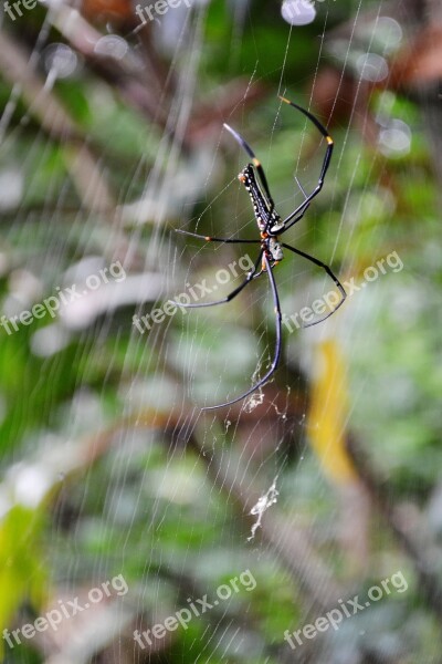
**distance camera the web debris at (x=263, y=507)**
59.4 cm

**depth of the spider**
56.2 cm

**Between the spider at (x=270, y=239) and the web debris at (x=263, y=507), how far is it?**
14.9 cm

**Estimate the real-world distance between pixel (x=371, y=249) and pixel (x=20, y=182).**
23.1 cm

